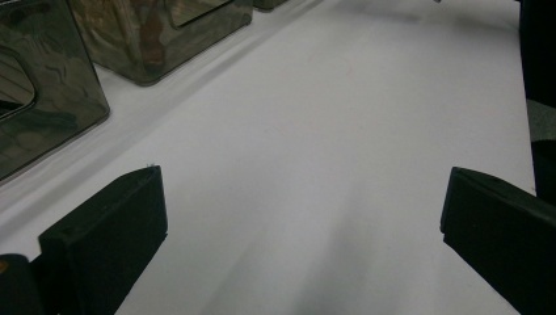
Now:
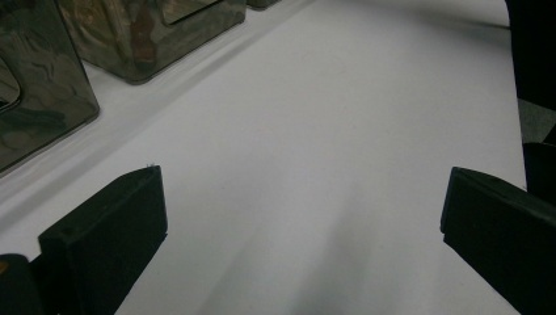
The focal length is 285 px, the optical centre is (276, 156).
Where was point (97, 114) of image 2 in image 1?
[107, 116]
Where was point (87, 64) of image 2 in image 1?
[98, 67]
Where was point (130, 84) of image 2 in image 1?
[139, 86]
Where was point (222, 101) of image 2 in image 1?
[229, 102]
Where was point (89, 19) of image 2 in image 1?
[100, 22]
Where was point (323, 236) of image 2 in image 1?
[330, 237]
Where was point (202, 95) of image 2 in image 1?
[210, 96]
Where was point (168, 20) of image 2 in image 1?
[177, 22]
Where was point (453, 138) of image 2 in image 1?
[460, 139]
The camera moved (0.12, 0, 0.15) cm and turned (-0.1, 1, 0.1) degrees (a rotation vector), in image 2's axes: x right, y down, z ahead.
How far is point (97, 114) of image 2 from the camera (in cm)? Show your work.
Match in image 1: (107, 116)
Lens distortion: small
With the camera's turn undone = (107, 116) rotated by (0.1, -1, -0.1) degrees = (100, 115)
Disparity in x = 100 - 97 = 3 px, too small to triangulate
Depth: about 18.3 cm
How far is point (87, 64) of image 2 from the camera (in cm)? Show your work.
Match in image 1: (98, 67)
Lens distortion: small
With the camera's turn undone = (98, 67) rotated by (0.1, -1, -0.1) degrees = (91, 66)
Disparity in x = 91 - 87 = 4 px, too small to triangulate
Depth: about 21.6 cm
